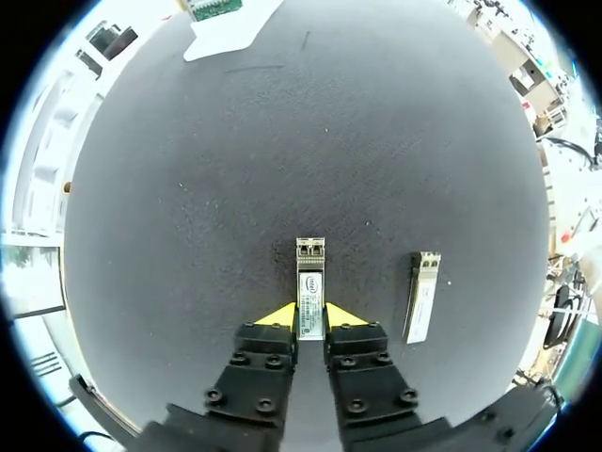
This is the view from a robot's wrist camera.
**Tell me how far into the scene the optical module at x=310, y=282 sits, measured from the camera. Reply in plain English.**
I'd estimate 10.3 cm.

**What depth would a depth sensor at the camera report for the point at x=190, y=266? Reply in plain English.**
Roughly 10.8 cm.

**Is the separation between the black table at x=282, y=142 and the camera under 5 cm?**
No.

**Can you measure the optical module at x=310, y=282 to the black table at x=282, y=142? Reply in plain English.**
approx 8.4 cm

**At what distance from the camera does the point at x=355, y=222 appear? Reply in plain English.**
It's roughly 11.0 cm from the lens.

**How far is the point at x=413, y=110 from me, looking through this camera? Reply in plain English.**
The depth is 11.5 cm.

**i need the depth for the point at x=416, y=214
Reply in plain English.**
I'd say 11.0 cm.

